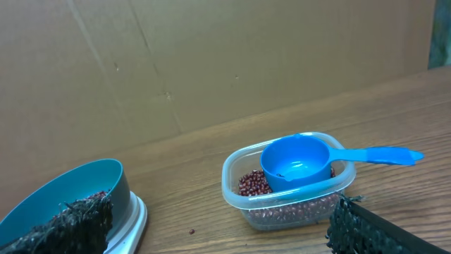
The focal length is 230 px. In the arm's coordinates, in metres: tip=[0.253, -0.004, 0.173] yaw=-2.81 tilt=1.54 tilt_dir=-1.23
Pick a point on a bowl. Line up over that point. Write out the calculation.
Bowl: at (293, 207)
Where the gripper would land: below the picture
Gap right in the picture ≈ 0.042 m
Gap up in the picture ≈ 0.121 m
Picture right, in the arm's axes = (cos(yaw), sin(yaw)) = (cos(-2.81), sin(-2.81)) = (-0.946, -0.326)
Picture up, in the arm's axes = (-sin(yaw), cos(yaw)) = (0.326, -0.946)
Move = gap right × picture right + gap up × picture up = 0.042 × (-0.946, -0.326) + 0.121 × (0.326, -0.946) = (0.000, -0.128) m
Target = tip + move = (0.253, -0.004) + (0.000, -0.128) = (0.253, -0.132) m
Length of the move = √(0.000² + (-0.128)²) = 0.128 m
Already lined up (within 0.02 m)? 0.128 ≥ 0.02, so no
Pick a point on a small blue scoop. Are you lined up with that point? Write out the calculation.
Small blue scoop: at (297, 158)
Where the gripper would land: below the picture
Gap right in the picture ≈ 0.069 m
Gap up in the picture ≈ 0.207 m
Picture right, in the arm's axes = (cos(yaw), sin(yaw)) = (cos(-2.81), sin(-2.81)) = (-0.946, -0.326)
Picture up, in the arm's axes = (-sin(yaw), cos(yaw)) = (0.326, -0.946)
Move = gap right × picture right + gap up × picture up = 0.069 × (-0.946, -0.326) + 0.207 × (0.326, -0.946) = (0.002, -0.218) m
Target = tip + move = (0.253, -0.004) + (0.002, -0.218) = (0.255, -0.222) m
Length of the move = √(0.002² + (-0.218)²) = 0.218 m
Lined up (within 0.02 m)? 0.218 ≥ 0.02, so no
